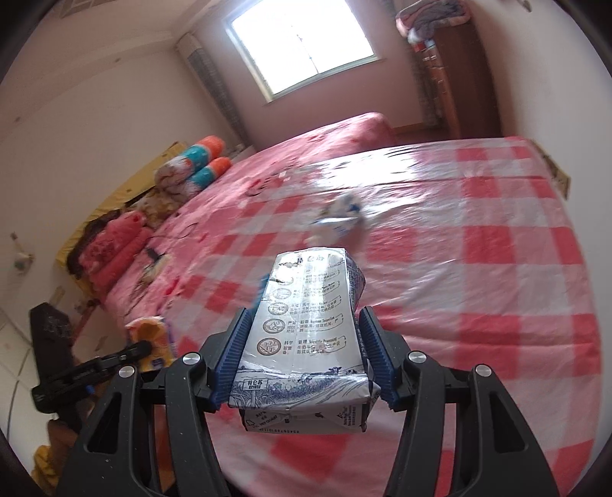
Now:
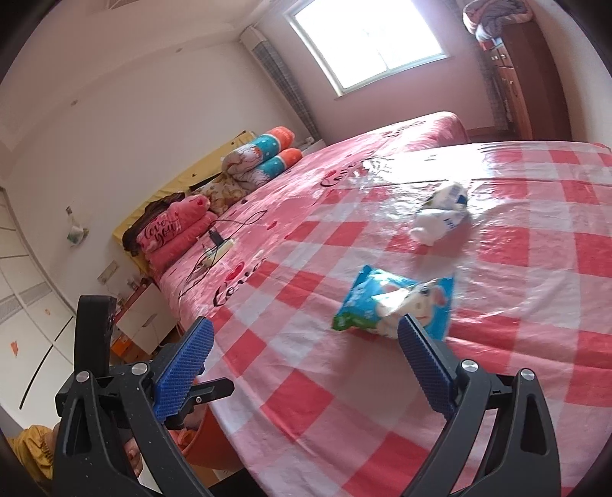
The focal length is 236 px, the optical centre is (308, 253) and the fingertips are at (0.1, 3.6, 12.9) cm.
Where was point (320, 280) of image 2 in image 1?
[237, 288]
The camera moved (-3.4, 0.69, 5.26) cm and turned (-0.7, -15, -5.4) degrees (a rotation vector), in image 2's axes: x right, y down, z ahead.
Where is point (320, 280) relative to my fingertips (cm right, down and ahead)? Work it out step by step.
In image 1: (237, 288)
Lens distortion: too large to triangulate
Depth ≈ 30.0 cm
Right of the camera = (x - centre x) × depth / focal length = (320 - 308) × 30.0 / 236 = 1.5 cm
Down from the camera = (y - centre y) × depth / focal length = (280 - 253) × 30.0 / 236 = 3.4 cm
From the fingertips = (right, down, depth) - fingertips = (1.5, 3.4, 30.0) - (0.1, 3.6, 12.9) = (1.4, -0.2, 17.1) cm
If I closed now, would that point be between the fingertips? no
